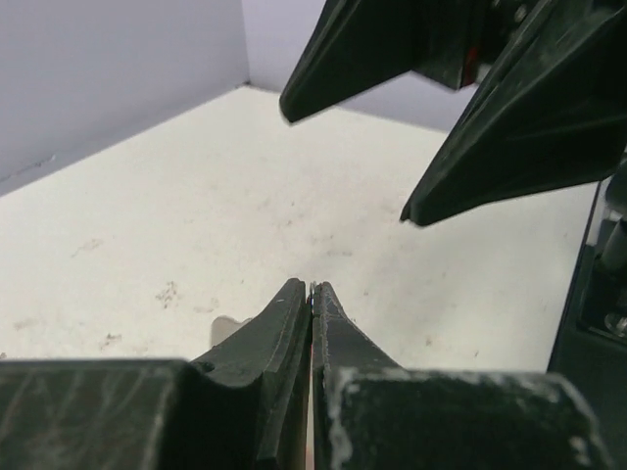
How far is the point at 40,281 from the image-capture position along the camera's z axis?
1.528 ft

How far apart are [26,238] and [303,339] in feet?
1.780

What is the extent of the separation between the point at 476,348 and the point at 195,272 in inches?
11.74

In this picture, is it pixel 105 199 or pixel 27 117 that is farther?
pixel 27 117

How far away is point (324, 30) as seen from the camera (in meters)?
0.190

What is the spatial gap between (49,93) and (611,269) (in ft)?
2.569

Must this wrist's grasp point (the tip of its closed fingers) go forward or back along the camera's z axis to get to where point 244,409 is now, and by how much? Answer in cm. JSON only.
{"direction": "back", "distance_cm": 10.3}

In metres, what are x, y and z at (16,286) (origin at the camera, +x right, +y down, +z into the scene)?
(-0.320, 0.056, 0.461)

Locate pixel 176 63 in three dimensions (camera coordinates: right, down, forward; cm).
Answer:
(-26.0, -32.8, 81.8)

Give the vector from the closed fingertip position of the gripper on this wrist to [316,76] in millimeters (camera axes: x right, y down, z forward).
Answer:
(2, -92, 49)

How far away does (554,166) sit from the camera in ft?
0.500

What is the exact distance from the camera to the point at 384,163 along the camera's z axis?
64.8 cm

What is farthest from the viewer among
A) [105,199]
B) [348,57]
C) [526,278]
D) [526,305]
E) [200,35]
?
[200,35]

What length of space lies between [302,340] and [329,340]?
2.5 centimetres

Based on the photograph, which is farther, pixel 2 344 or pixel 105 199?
pixel 105 199

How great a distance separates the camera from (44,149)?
2.226ft

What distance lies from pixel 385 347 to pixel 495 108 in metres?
0.291

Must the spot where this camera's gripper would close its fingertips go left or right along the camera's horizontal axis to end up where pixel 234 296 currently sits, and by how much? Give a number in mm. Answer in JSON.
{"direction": "left", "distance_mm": 80}

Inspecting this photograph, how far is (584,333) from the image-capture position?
15.08 inches

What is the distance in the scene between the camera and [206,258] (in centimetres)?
48.6

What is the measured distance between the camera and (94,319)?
42.1cm

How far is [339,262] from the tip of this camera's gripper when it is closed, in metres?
0.326

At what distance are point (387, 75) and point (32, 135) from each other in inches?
25.36

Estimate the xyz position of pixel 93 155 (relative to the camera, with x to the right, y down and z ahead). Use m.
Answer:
(-0.355, -0.129, 0.694)

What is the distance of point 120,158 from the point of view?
684 mm

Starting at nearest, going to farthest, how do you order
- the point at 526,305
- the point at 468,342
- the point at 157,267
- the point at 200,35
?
the point at 468,342 < the point at 526,305 < the point at 157,267 < the point at 200,35

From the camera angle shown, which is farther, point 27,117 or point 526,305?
point 27,117
